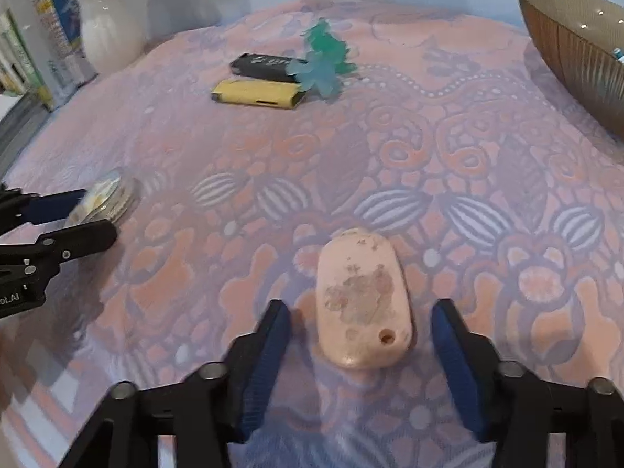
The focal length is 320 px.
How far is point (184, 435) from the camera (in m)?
0.047
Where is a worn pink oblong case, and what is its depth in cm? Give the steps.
Pixel: (364, 304)
Edges: (315, 304), (407, 293)
Span in pixels = sqrt((407 - 315)**2 + (304 - 293)**2) = 93 px
True span ~ 3.4 cm
Distance from the camera = focal length * true span / span in pixels = 320 * 3.4 / 93 = 11.7 cm
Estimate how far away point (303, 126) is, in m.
0.196
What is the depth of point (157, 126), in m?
0.221
